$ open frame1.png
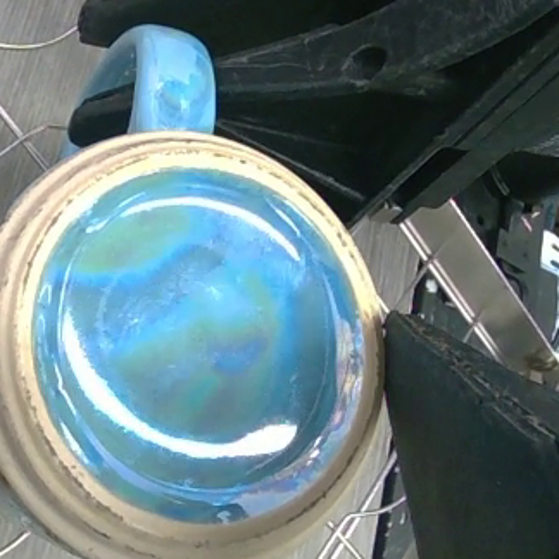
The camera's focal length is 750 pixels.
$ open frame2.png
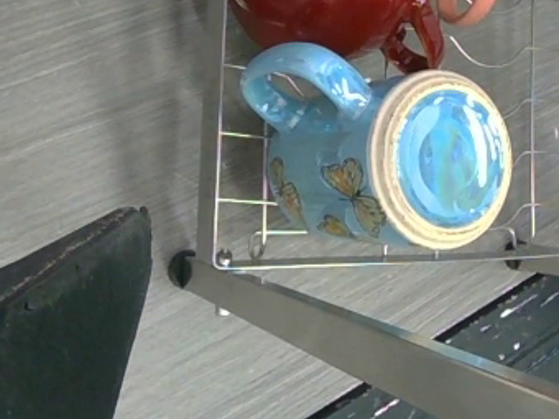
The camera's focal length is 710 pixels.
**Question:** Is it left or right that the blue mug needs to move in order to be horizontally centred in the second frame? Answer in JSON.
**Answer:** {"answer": "left"}

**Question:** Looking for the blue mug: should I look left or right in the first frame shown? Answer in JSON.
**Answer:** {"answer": "left"}

